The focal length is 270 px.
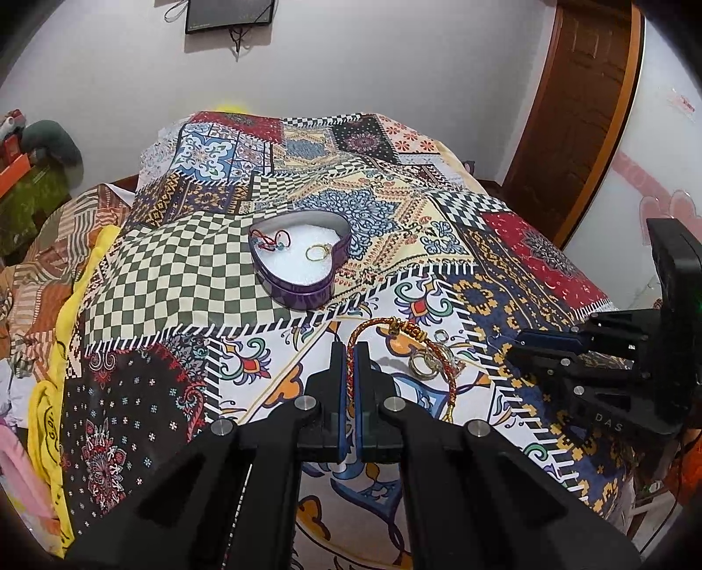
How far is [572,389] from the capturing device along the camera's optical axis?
11.3 centimetres

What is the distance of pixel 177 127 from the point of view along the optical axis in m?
0.432

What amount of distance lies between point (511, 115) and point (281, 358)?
2.314 m

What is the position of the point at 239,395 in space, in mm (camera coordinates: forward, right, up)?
(166, -79, -80)

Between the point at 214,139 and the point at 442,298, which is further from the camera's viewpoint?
the point at 214,139

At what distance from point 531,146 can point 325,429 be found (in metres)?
2.298

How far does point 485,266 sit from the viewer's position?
0.258 metres

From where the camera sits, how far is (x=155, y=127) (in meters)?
0.915

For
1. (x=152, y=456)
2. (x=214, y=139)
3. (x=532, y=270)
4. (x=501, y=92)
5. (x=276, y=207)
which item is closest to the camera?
(x=152, y=456)

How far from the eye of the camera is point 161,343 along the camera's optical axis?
0.184 meters

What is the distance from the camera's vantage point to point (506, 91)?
1363mm

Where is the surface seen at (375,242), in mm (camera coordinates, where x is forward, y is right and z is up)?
(282, 25, 42)

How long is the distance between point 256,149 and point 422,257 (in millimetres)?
460

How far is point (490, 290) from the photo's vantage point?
0.731 ft

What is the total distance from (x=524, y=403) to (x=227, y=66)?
4.897ft

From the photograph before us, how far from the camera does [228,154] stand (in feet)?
1.469

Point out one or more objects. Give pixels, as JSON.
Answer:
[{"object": "gold ring", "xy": [317, 253]}, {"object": "red-and-gold braided bracelet", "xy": [414, 332]}]

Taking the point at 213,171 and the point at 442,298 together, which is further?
the point at 213,171
